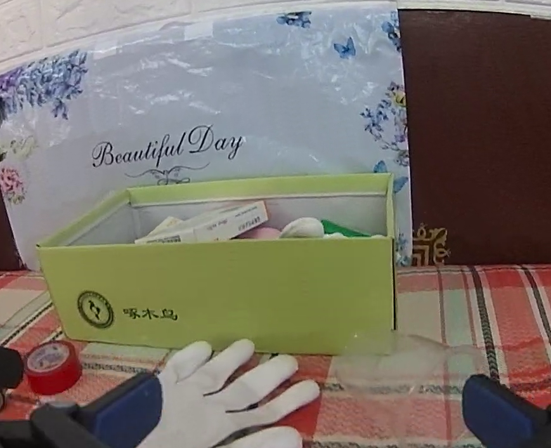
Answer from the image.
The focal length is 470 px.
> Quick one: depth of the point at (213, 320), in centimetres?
33.1 cm.
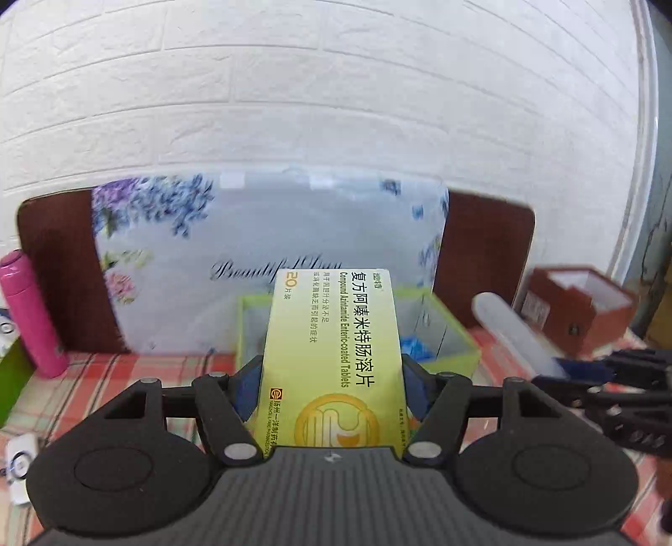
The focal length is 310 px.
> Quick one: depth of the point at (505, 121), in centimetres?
39.9 cm.
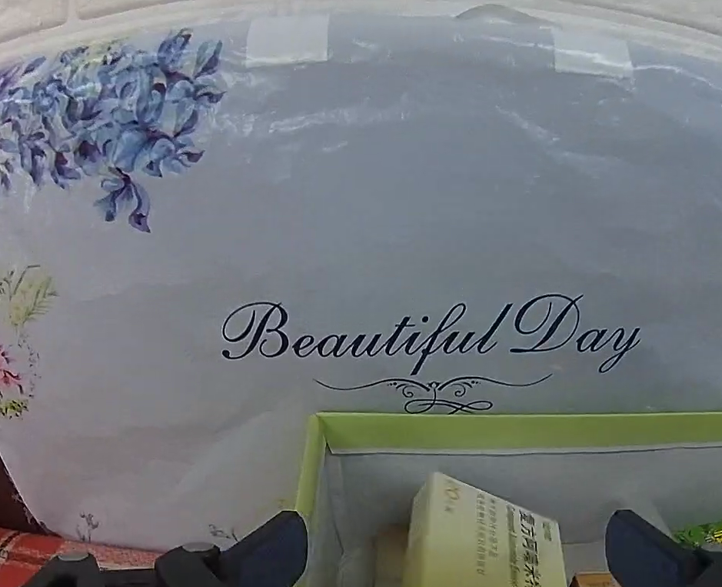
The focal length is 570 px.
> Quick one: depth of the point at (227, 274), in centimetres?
22.1 cm.
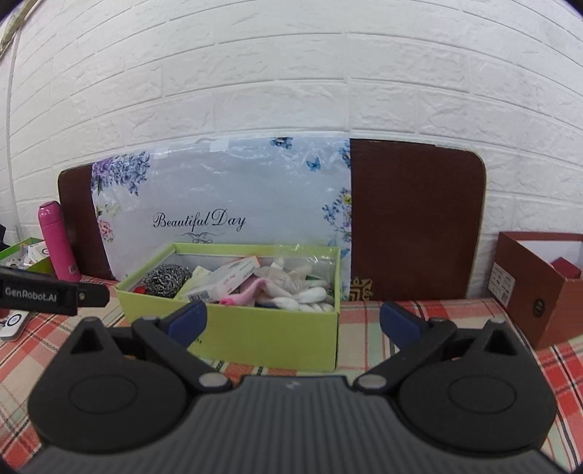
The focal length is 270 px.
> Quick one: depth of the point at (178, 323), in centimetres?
9.8 cm.
